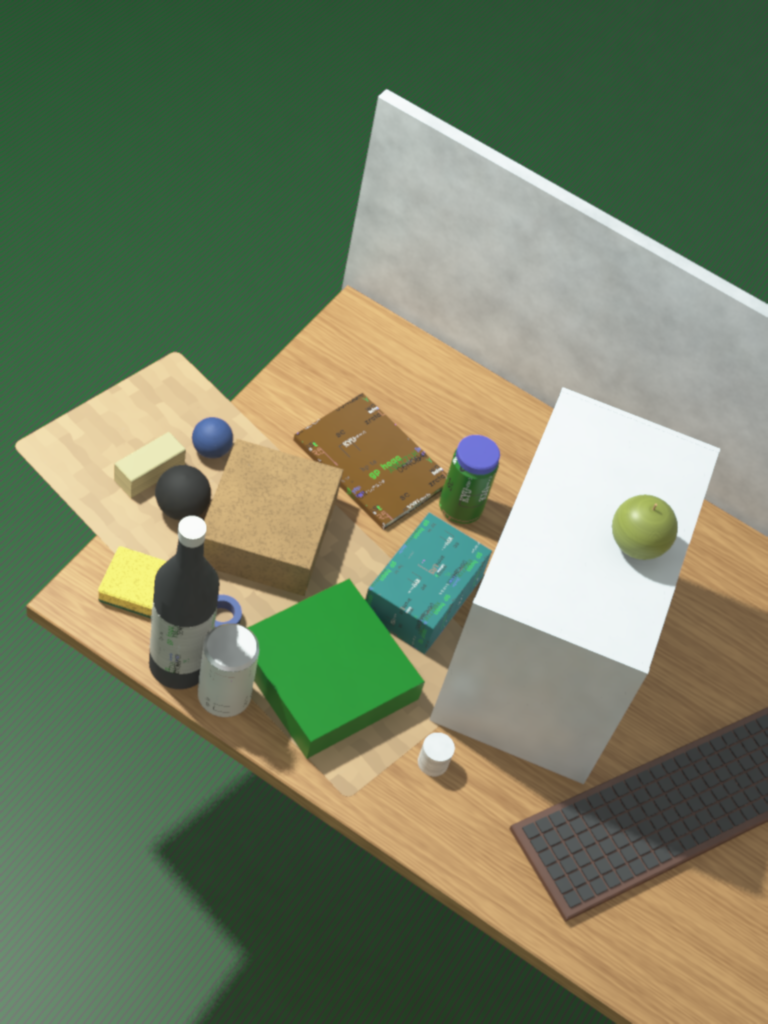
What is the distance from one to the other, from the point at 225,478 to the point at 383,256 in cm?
45.9

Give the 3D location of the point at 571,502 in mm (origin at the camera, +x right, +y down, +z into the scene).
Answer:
(221, -11, 1897)

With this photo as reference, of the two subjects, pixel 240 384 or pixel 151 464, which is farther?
pixel 240 384

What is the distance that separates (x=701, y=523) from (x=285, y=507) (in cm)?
60.2

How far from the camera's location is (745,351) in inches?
81.77

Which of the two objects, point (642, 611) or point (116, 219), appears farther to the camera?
point (116, 219)

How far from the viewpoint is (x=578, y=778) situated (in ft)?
6.552

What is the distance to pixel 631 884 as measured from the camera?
192.0 cm

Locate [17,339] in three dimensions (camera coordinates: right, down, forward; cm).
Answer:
(-79.0, -37.2, 346.6)

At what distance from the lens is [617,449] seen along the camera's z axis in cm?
195.5

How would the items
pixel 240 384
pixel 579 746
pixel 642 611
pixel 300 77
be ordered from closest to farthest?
1. pixel 642 611
2. pixel 579 746
3. pixel 240 384
4. pixel 300 77

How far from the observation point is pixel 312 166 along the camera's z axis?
3912 millimetres

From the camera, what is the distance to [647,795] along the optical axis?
6.524 feet

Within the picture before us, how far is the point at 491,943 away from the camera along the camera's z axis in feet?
9.339

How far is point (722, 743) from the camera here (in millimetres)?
2048

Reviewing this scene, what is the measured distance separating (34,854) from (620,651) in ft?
4.654

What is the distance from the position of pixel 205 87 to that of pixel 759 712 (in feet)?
8.260

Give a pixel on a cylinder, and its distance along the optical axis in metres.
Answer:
(435,754), 1.948 metres

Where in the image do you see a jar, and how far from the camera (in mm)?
[469,479], 2116 mm
